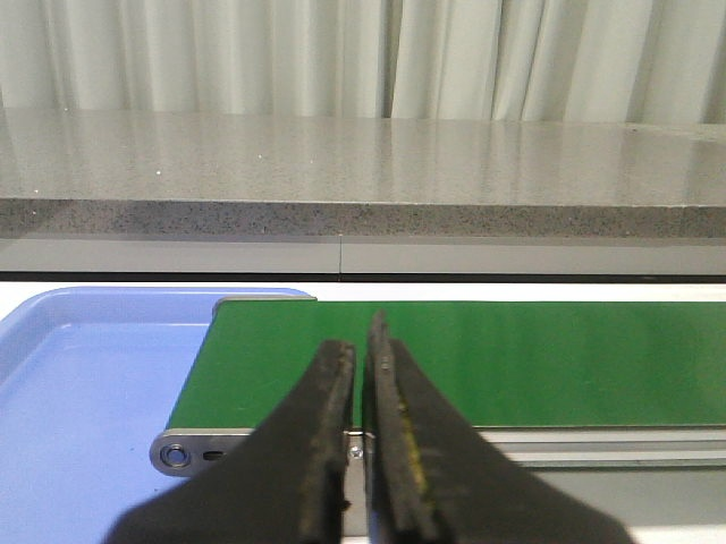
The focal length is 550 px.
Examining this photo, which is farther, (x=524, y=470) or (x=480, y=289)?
(x=480, y=289)

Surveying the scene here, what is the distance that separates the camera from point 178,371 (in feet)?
1.493

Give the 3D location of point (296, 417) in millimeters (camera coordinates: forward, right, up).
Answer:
(83, -10, -25)

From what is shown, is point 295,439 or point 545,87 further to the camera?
point 545,87

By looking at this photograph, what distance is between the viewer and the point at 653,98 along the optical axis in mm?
1245

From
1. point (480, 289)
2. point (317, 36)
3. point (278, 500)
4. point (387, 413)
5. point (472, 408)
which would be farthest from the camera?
point (317, 36)

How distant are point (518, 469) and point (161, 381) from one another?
42.2 centimetres

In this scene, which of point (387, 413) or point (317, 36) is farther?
point (317, 36)

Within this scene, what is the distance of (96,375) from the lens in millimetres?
448

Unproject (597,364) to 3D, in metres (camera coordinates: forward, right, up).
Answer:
(0.362, 0.151, -0.076)

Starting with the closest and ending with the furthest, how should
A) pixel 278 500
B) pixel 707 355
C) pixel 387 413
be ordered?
pixel 278 500 < pixel 387 413 < pixel 707 355

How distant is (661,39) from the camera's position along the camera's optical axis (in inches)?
47.29

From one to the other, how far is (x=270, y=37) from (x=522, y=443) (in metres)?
1.054

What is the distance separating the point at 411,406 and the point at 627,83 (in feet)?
4.184

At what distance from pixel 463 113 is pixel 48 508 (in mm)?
1050

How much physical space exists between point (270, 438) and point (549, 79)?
124.3cm

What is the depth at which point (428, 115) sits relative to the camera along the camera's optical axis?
1.219m

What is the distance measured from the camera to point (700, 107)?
119.6cm

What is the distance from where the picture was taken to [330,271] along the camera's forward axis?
634mm

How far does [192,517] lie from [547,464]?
29.0 cm

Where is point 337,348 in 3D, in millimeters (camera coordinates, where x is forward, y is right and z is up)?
(110, -5, -20)

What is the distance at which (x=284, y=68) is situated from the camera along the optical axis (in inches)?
46.07

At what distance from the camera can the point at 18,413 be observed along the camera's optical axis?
1.321ft
